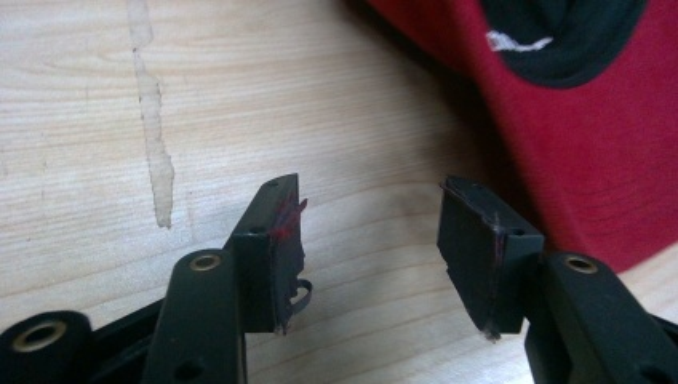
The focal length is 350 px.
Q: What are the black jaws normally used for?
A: They are used for gripping and holding objects.
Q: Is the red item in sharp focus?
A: No, it's slightly blurry
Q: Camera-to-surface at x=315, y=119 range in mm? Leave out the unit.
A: 152
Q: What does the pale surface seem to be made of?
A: Light wood or wood-look laminate
